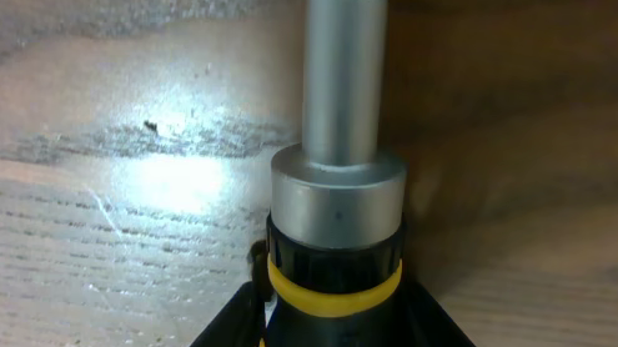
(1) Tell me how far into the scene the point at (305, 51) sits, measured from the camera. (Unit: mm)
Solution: 69 mm
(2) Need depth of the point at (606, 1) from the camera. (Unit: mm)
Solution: 60 mm
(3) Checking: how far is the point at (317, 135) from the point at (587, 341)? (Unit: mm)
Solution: 86 mm
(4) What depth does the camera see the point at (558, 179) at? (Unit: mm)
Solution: 76 mm
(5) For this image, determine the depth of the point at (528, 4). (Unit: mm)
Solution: 62 mm
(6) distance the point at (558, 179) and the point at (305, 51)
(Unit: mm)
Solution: 54 mm
